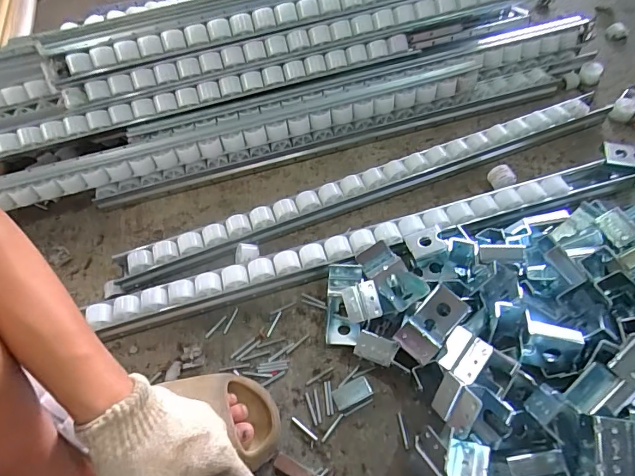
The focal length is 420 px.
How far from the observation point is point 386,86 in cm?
68.7

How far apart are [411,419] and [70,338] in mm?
362

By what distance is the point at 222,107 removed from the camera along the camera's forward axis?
695 mm

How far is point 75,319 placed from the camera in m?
0.307

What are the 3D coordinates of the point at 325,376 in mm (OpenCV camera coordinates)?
(10, 169, 514)

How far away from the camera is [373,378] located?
51.0 cm

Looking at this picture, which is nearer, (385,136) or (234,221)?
(234,221)

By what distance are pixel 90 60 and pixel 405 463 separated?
2.344 feet

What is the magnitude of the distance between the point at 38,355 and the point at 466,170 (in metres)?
0.608

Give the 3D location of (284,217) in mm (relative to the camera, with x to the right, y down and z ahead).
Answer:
(-48, -29, 607)

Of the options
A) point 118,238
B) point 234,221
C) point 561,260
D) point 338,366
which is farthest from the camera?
point 118,238

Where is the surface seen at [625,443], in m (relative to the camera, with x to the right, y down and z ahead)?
(0.239, 0.160, 0.327)

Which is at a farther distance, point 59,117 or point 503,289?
point 59,117

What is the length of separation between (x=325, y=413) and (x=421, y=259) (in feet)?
0.722

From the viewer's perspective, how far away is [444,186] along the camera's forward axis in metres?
0.662

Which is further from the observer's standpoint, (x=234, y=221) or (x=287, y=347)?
(x=234, y=221)

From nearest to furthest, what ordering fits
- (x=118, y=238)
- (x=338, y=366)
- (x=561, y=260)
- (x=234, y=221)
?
1. (x=561, y=260)
2. (x=338, y=366)
3. (x=234, y=221)
4. (x=118, y=238)

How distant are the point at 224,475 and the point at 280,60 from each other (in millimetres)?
595

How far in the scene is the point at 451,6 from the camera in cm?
69.0

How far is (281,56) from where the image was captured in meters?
0.684

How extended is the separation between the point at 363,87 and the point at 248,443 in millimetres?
547

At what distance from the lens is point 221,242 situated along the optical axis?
60.7cm

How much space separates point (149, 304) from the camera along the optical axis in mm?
543
